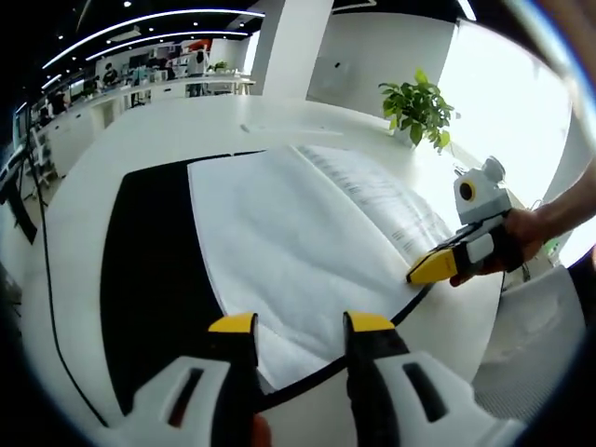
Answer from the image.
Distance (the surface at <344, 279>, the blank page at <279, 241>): 6.9 centimeters.
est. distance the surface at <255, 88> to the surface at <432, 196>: 290.1 centimeters.
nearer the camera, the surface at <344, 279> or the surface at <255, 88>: The surface at <344, 279>.
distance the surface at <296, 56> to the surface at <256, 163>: 283.8 centimeters.
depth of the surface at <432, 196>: 37.5 centimeters.
